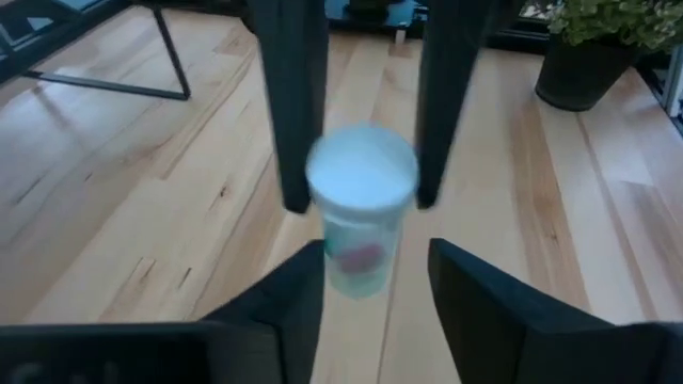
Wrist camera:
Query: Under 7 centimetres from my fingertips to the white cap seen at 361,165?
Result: Yes
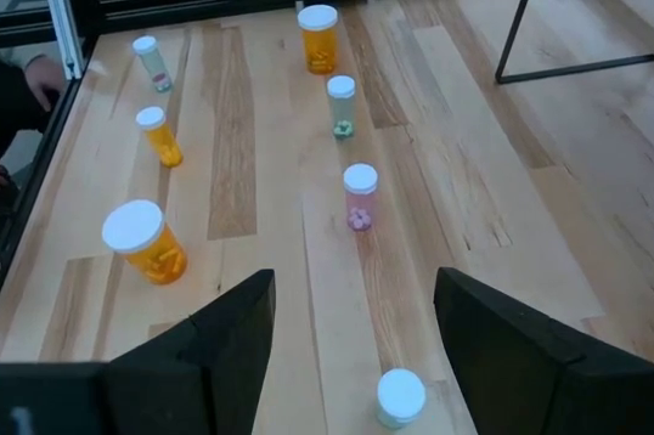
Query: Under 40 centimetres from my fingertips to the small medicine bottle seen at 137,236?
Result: Yes
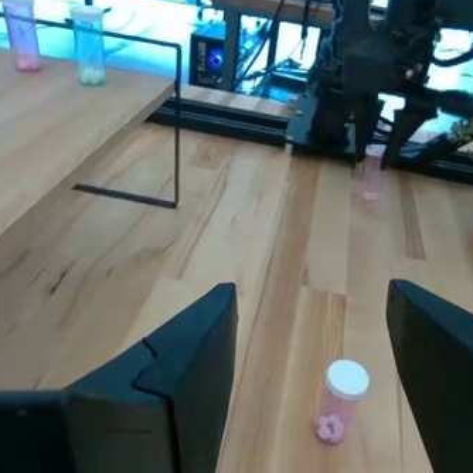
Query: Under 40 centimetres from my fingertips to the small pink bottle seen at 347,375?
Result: Yes
